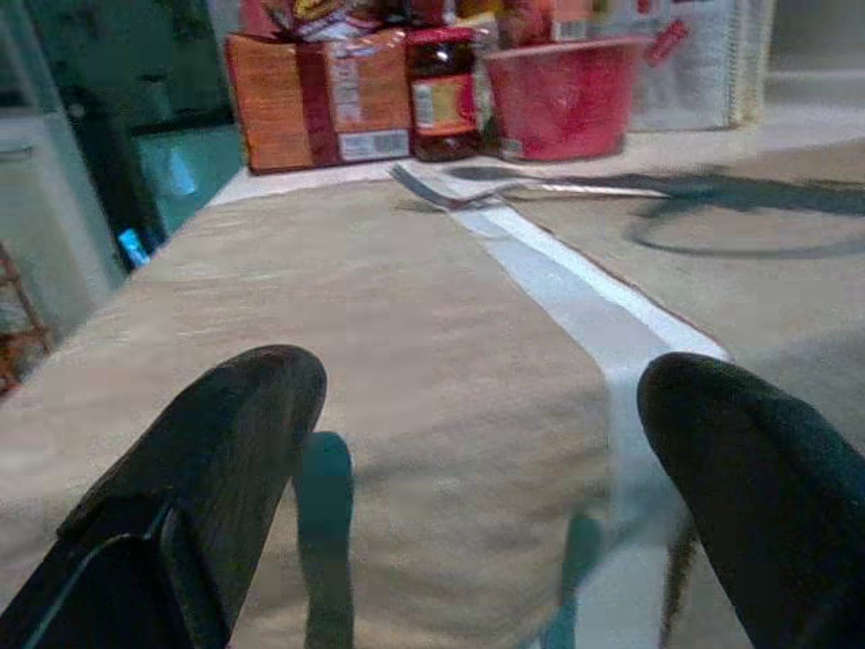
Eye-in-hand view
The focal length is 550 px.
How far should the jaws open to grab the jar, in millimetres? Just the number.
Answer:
52
